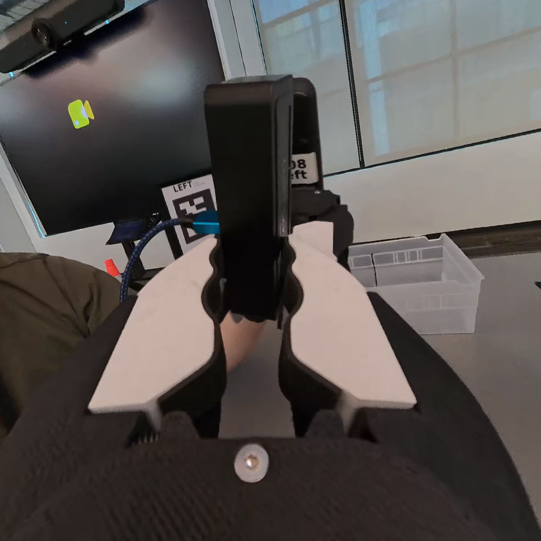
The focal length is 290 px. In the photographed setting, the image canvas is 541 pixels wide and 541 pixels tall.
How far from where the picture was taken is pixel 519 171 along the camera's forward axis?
95.67 inches

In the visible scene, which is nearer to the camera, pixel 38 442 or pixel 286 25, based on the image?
pixel 38 442

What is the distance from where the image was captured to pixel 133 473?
1.94 inches

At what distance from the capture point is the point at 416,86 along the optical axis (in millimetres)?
2425

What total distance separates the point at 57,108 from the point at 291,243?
2.200m

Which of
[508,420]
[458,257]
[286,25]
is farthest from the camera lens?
[286,25]

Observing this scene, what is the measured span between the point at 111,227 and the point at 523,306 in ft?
10.818

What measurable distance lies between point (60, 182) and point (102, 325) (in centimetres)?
229.3

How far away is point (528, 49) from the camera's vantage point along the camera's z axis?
2179mm

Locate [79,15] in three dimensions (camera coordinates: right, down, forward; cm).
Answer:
(-91.0, -121.4, 129.9)

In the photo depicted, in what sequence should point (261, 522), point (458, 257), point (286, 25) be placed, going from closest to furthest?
point (261, 522) → point (458, 257) → point (286, 25)

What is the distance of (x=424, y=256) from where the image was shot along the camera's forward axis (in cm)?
63.8

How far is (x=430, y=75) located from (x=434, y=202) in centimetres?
102.4

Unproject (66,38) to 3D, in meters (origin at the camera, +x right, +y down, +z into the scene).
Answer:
(-1.047, -1.185, 1.397)

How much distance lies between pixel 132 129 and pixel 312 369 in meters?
1.862

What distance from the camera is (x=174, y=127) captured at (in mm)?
1487

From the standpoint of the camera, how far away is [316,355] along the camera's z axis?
0.075m

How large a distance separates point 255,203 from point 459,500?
96 millimetres

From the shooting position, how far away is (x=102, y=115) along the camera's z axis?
1.574 m

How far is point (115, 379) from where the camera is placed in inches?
2.66

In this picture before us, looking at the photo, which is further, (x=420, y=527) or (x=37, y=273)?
(x=37, y=273)

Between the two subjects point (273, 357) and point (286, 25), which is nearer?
point (273, 357)

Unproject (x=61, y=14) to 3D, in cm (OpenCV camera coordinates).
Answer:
(-101.4, -124.2, 131.8)
